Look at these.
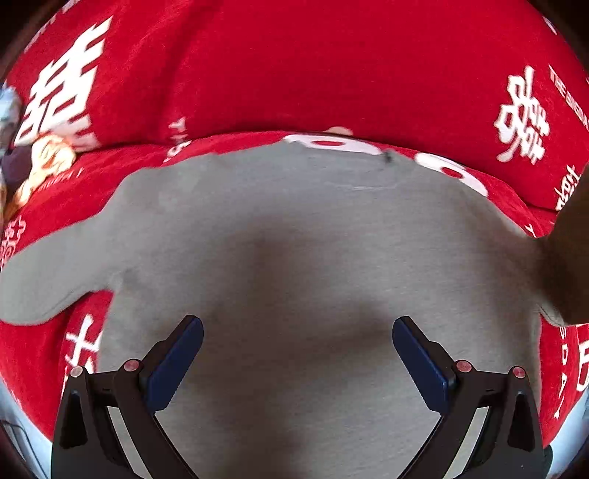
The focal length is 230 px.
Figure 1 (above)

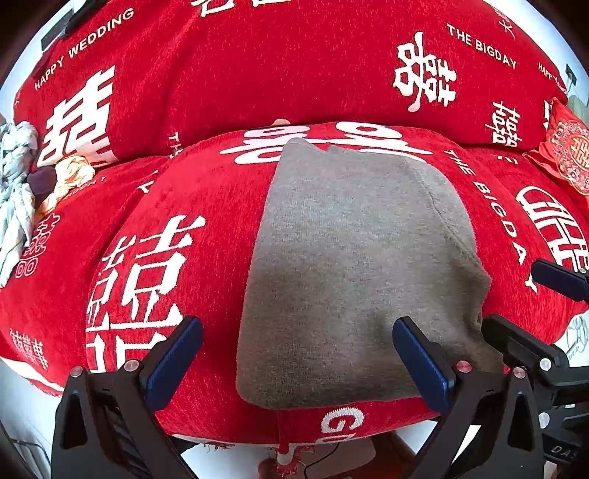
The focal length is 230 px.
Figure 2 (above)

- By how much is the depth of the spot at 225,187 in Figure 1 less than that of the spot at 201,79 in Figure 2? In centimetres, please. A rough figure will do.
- 12 cm
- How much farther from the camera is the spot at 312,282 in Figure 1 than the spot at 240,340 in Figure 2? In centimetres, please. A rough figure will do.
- 3 cm
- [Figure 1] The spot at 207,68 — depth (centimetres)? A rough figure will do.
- 21 cm
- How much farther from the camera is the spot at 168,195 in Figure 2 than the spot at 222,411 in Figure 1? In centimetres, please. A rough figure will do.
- 19 cm
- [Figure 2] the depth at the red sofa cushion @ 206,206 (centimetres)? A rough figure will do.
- 27 cm
